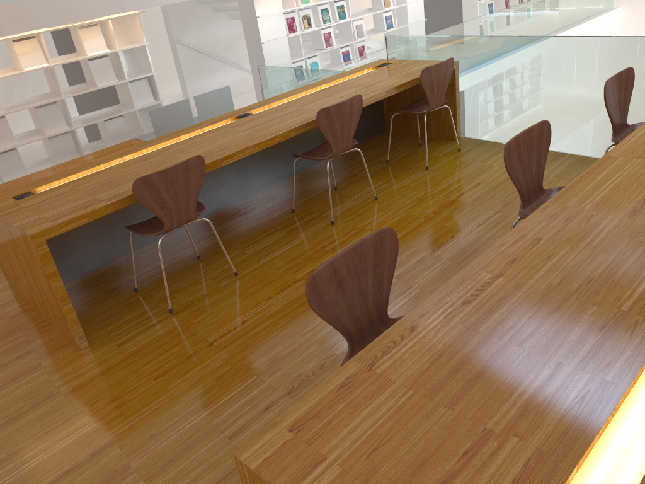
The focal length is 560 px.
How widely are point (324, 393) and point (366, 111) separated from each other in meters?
3.73

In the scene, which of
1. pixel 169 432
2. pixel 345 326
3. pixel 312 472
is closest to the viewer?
pixel 312 472

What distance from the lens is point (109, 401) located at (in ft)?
7.32

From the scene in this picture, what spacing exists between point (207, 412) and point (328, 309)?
0.83m

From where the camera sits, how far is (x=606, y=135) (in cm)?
358

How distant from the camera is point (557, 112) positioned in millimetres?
3772

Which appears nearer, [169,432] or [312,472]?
[312,472]

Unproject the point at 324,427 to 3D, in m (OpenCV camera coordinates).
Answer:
(0.00, 0.38, 1.14)

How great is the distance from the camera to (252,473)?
3.52 ft

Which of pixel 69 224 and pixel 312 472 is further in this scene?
pixel 69 224

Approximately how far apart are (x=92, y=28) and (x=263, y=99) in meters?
1.96

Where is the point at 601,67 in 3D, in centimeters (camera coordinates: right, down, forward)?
(172, -107, 343)

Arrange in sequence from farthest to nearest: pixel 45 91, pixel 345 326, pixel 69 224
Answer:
pixel 45 91 > pixel 69 224 > pixel 345 326

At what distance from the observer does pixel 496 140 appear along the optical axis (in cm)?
423

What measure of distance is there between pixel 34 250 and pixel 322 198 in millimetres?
1884

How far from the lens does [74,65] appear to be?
24.9ft

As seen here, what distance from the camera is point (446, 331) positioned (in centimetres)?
135

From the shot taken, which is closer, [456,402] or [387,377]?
[456,402]

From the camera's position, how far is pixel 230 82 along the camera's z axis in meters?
9.87

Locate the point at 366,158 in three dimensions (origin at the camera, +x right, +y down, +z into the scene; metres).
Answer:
(0.34, -0.65, 4.34)

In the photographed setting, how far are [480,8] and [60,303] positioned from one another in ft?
35.7

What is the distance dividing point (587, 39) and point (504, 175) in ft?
3.10

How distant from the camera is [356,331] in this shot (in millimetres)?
1658
